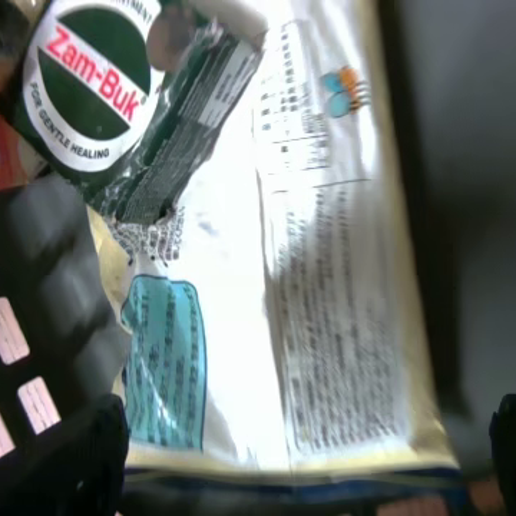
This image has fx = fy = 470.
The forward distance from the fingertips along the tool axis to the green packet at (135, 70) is 6.4 cm.
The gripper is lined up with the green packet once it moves 4.5 cm left and 6.3 cm up.
